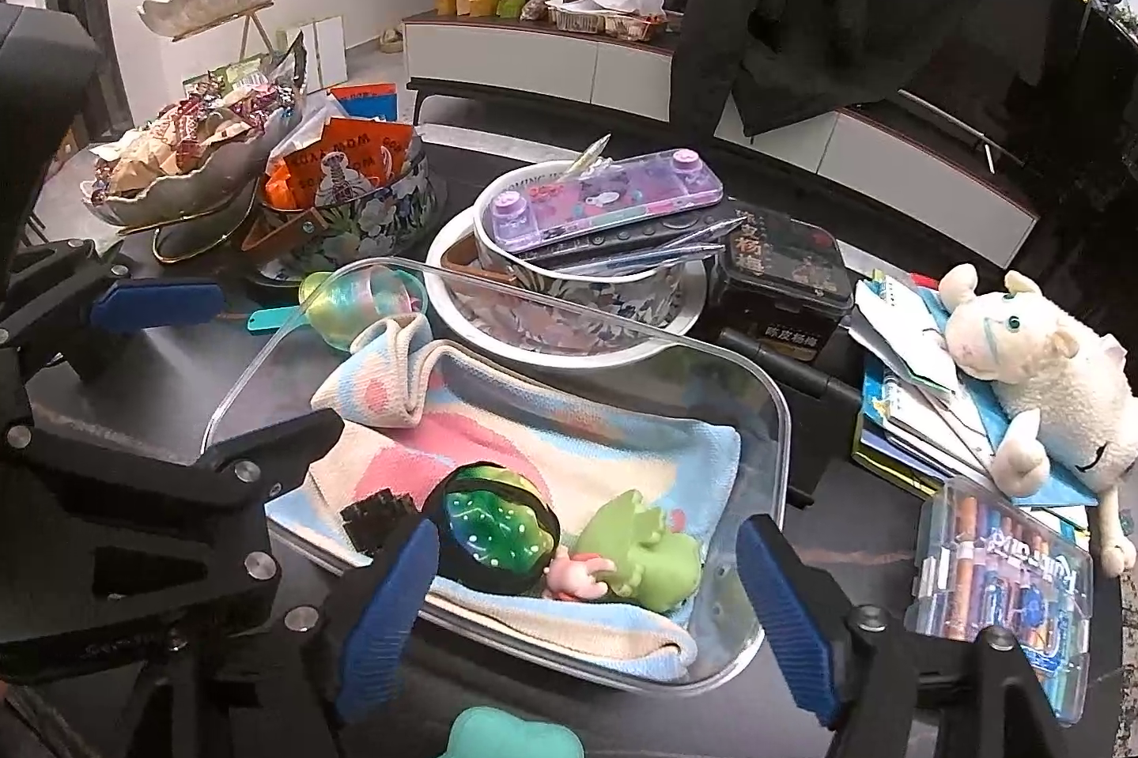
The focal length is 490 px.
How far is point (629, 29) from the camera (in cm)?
102.2
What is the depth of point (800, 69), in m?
0.957
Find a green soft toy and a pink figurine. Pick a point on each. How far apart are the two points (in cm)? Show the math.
Green soft toy: at (655, 572), depth ≈ 20.2 cm
Pink figurine: at (568, 576), depth ≈ 19.8 cm
Difference in the image plane ≈ 3.8 cm
Depth difference = 20.2 − 19.8 = 0.4 cm
Straight-line distance = √(difference in the image plane² + depth difference²) = √(3.8² + 0.4²) = 3.8 cm
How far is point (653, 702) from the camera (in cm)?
20.4
